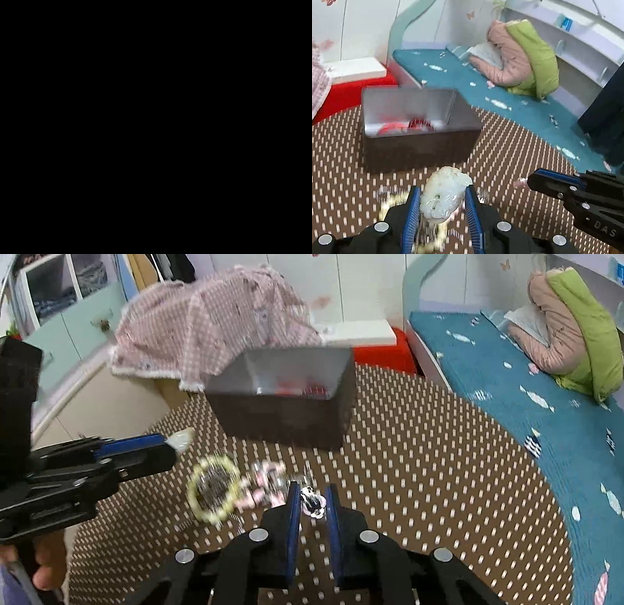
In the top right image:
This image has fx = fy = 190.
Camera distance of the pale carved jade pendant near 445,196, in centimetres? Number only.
11.7
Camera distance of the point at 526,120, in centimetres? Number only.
109.0
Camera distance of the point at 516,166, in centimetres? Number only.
30.4
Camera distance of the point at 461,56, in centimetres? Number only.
156.6
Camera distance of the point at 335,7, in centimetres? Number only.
82.9
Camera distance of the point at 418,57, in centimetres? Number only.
134.4
